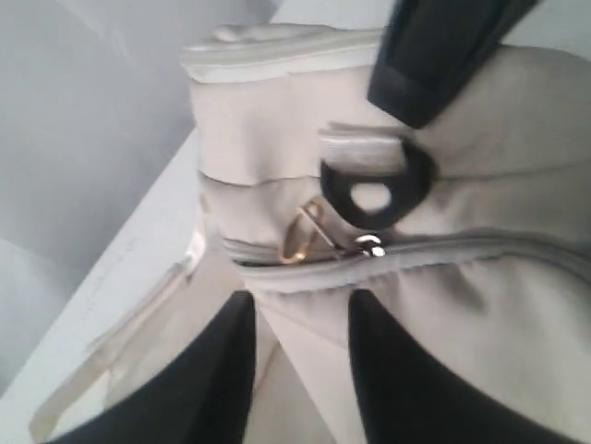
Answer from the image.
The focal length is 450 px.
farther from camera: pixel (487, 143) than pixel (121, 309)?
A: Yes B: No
B
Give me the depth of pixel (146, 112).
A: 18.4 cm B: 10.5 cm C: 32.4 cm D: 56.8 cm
D
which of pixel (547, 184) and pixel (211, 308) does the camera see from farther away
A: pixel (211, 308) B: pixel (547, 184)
A
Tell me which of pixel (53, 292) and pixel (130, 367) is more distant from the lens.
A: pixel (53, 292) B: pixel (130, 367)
A
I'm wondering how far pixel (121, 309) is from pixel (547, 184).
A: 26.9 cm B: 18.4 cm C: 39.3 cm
C
